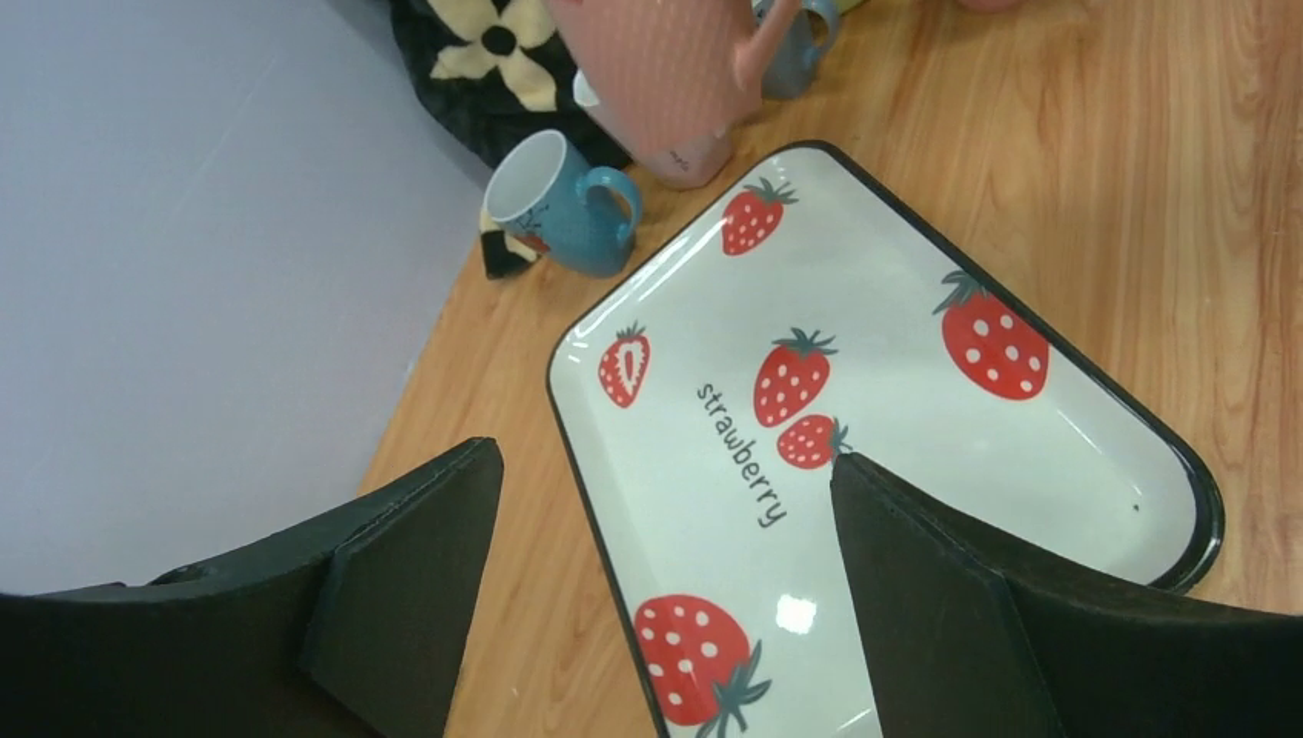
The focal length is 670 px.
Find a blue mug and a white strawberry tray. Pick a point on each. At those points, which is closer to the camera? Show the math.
Blue mug: pixel (549, 203), depth ≈ 46.5 cm
White strawberry tray: pixel (807, 337), depth ≈ 40.0 cm
Comparison: 40.0 < 46.5
Closer: white strawberry tray
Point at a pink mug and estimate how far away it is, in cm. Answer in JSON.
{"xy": [672, 54], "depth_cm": 23.5}
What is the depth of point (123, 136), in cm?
49.0
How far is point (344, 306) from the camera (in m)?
0.618
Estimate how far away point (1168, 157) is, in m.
0.326
